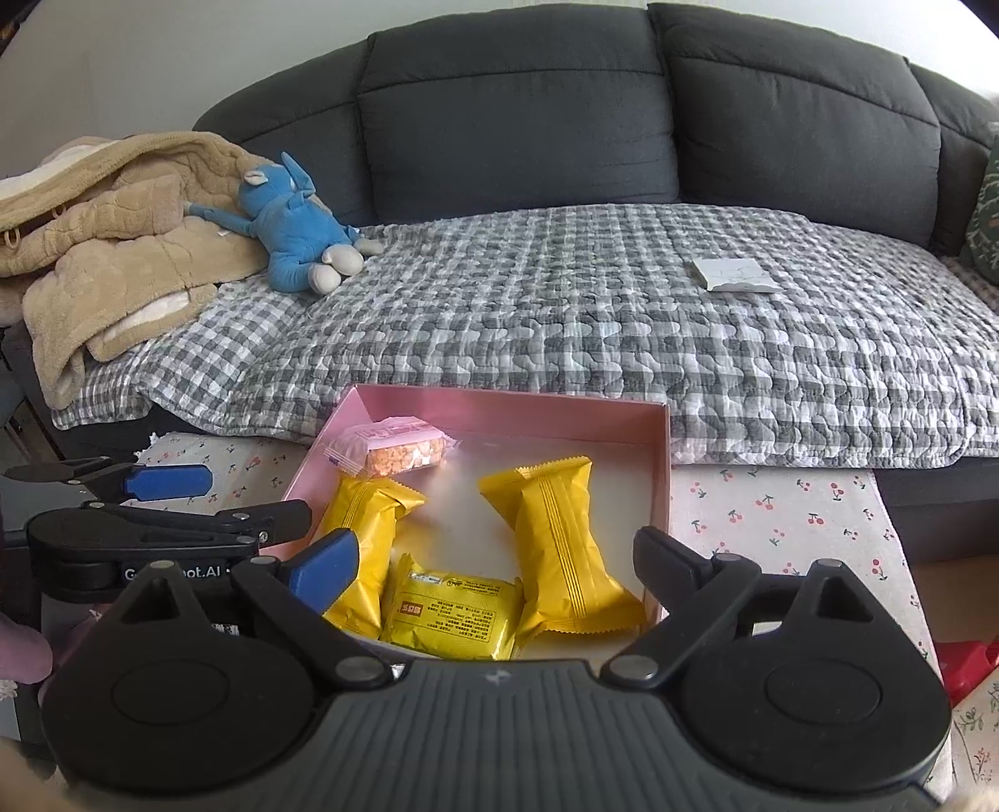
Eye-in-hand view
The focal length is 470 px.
Input: What's the distance between the pink snack packet @ [391, 453] and the flat yellow packet @ [452, 615]? Answer in m. Just the number.
Output: 0.119
Input: Determine the physical width of the pink snack packet @ [391, 453]. Answer in m. Just the number.
Output: 0.041
Input: How do the pink snack packet @ [391, 453] and the flat yellow packet @ [452, 615] compare, which is closer to the camera?
Output: flat yellow packet
Input: closest to cam between the pink box and the white booklet?
Output: pink box
